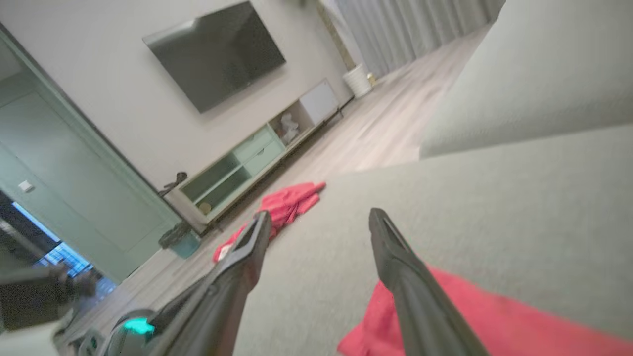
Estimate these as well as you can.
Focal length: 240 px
Checking pixel (322, 276) against the red garment seen at (494, 321), the one with less depth is the red garment seen at (494, 321).
Of pixel (143, 110) and pixel (537, 209), the lower depth value goes to pixel (537, 209).
The distance between the lens and pixel (66, 27) is 1.7 metres.
From where the picture was taken, pixel (172, 180) is about 2.2 metres away.
The segment joining pixel (143, 110) and the red garment seen at (494, 321) has a length of 2.6 metres.
From the lens, pixel (182, 149) is about 2.2 metres away.
The distance from pixel (66, 27) to pixel (537, 209) is 2.9 metres.
